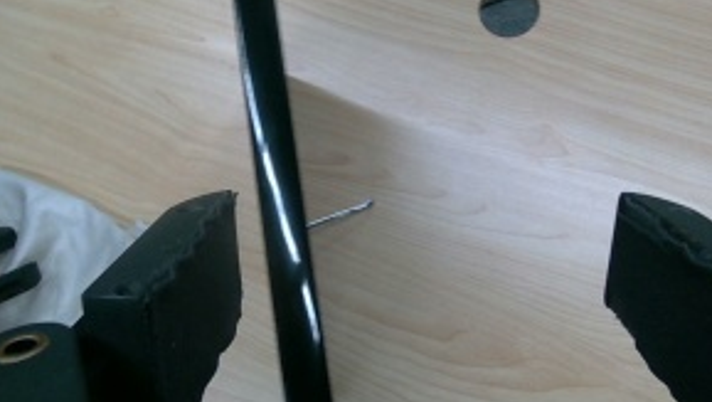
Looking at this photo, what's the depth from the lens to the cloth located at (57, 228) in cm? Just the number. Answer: 48.6
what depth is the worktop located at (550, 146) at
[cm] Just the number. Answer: 41.6
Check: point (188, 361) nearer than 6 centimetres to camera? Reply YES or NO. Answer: NO
